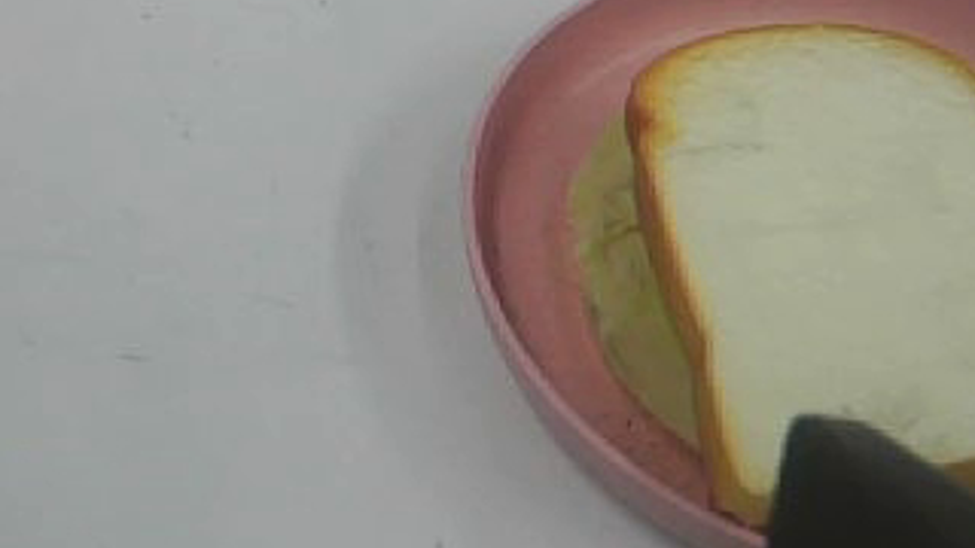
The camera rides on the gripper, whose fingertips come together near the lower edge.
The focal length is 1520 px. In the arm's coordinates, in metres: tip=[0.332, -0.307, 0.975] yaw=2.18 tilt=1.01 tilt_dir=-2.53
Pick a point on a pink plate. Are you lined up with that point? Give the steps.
Pink plate: pixel (583, 108)
Going straight down, the gripper lands: below the picture
Offset right in the picture ≈ 0.083 m
Offset up in the picture ≈ 0.234 m
Picture right, in the arm's axes = (cos(yaw), sin(yaw)) = (cos(2.18), sin(2.18)) = (-0.572, 0.820)
Picture up, in the arm's axes = (-sin(yaw), cos(yaw)) = (-0.820, -0.572)
Move = offset right × picture right + offset up × picture up = 0.083 × (-0.572, 0.820) + 0.234 × (-0.820, -0.572) = (-0.239, -0.066) m
New position = tip + move = (0.332, -0.307) + (-0.239, -0.066) = (0.093, -0.373) m
Distance to move = √((-0.239)² + (-0.066)²) = 0.248 m
Lined up (within 0.02 m)? 0.248 ≥ 0.02, so no
